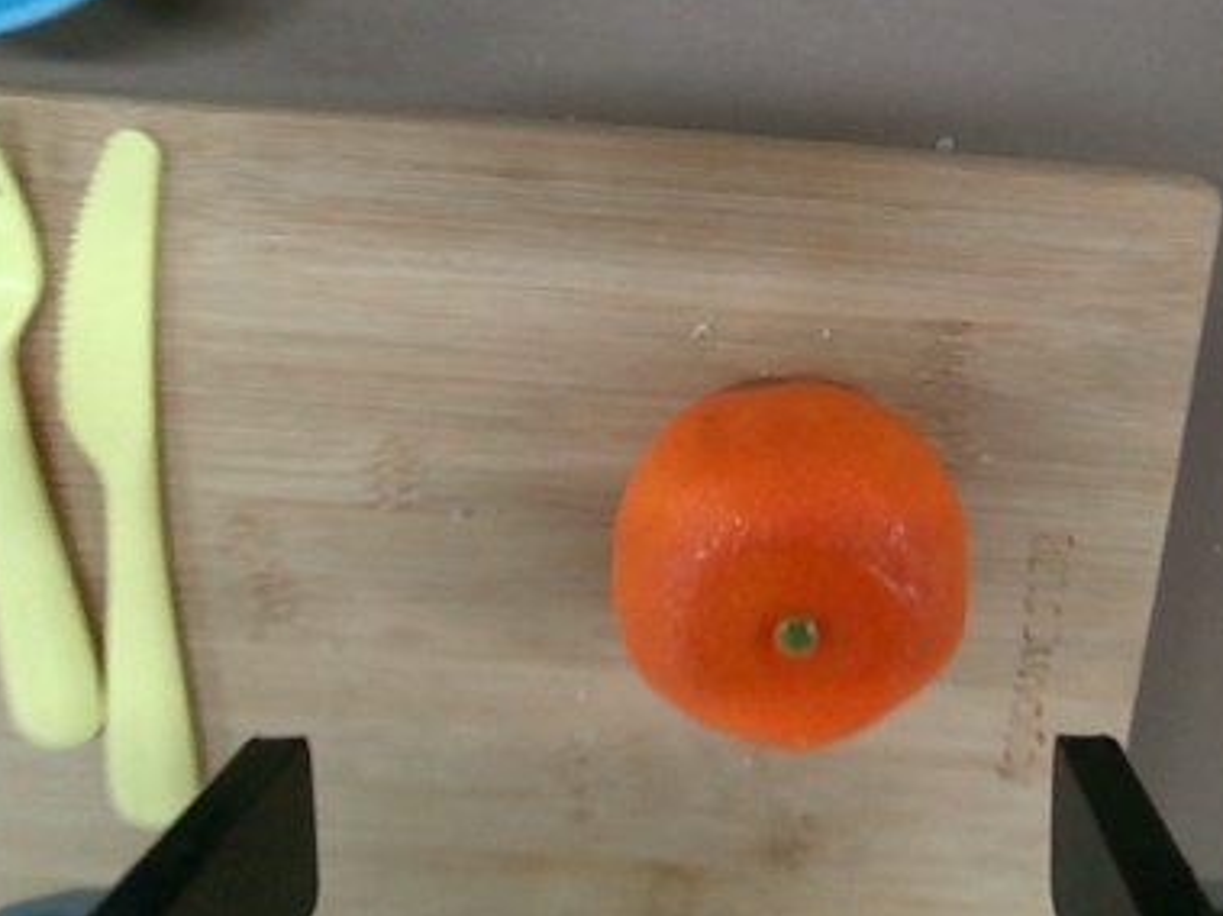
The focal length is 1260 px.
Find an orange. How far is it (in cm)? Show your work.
Pixel: (795, 562)
Edges: (792, 378), (792, 749)
Size in the image = 749 - 378 = 371 px
True size ≈ 7.5 cm
Depth = focal length · true size / size in the image = 1260 · 7.5 / 371 = 25.5 cm
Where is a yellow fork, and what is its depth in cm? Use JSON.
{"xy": [8, 482], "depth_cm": 28.3}
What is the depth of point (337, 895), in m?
0.32
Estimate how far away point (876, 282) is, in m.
0.28
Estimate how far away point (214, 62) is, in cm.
27.7
